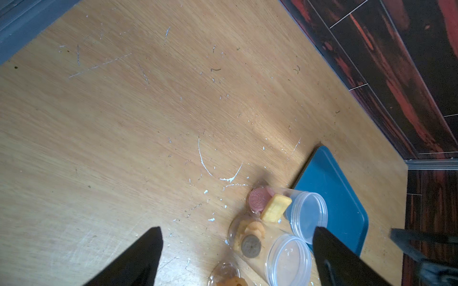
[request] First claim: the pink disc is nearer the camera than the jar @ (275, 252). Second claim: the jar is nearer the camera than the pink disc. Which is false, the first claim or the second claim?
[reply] the first claim
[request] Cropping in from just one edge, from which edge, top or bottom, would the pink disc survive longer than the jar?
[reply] bottom
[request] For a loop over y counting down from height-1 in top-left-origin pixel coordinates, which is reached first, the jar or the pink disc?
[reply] the jar
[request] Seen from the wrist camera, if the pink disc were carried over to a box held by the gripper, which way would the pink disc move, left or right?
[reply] left
